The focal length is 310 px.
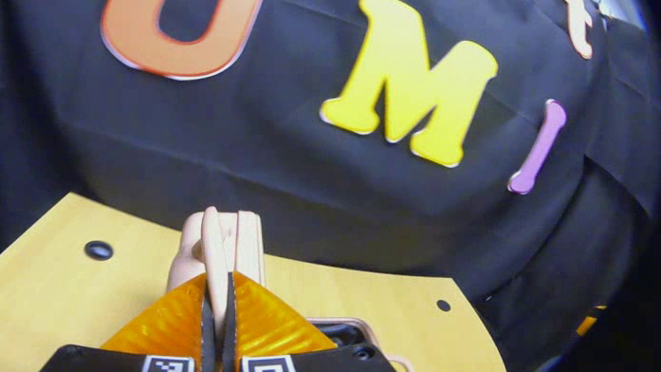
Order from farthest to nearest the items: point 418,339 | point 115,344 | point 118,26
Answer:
1. point 418,339
2. point 118,26
3. point 115,344

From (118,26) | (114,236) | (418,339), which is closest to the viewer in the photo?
(118,26)

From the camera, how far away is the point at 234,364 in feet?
0.24

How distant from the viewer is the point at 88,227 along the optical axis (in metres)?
0.41

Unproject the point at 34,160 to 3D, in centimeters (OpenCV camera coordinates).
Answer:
(-56.8, -3.4, 37.5)

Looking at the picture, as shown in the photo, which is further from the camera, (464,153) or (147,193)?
(464,153)

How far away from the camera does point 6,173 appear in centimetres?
34.1

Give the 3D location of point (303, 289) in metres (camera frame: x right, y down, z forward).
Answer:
(-0.039, 0.236, 0.575)

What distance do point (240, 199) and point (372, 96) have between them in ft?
1.05

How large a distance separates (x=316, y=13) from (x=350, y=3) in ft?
0.23

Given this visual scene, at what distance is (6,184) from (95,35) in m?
0.42

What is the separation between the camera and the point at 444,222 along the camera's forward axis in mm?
704

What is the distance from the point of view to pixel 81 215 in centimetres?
41.3

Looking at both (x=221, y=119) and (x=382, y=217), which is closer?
(x=221, y=119)

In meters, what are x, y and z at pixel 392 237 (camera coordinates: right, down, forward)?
(0.148, 0.135, 0.681)

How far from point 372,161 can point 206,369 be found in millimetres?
525

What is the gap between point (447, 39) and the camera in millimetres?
507

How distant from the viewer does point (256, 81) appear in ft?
1.48

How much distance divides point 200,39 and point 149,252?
17.04 inches

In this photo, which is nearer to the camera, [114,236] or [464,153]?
[114,236]

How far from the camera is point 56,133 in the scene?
0.37 m

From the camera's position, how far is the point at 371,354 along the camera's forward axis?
79 mm

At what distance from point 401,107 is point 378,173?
0.14 m
